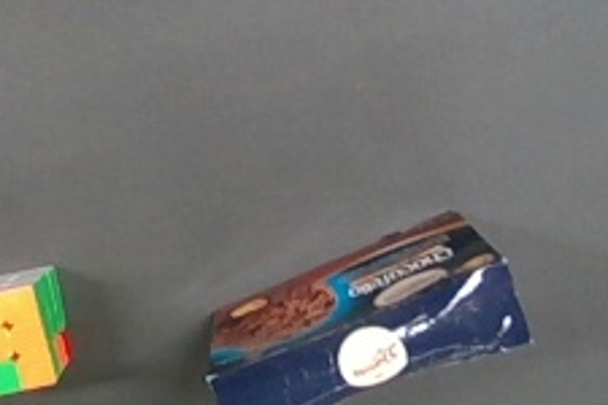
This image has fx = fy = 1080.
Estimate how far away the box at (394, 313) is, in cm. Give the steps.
True size ≈ 15.8 cm
Opposite edges: (209, 385), (509, 269)
Size in the image = √((509 − 209)² + (385 − 269)²) = 322 px
Distance from the camera = focal length × true size / size in the image = 1080 × 15.8 / 322 = 53.0 cm
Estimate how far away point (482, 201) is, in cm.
63.1
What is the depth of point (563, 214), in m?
0.631
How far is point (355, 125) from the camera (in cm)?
63.1
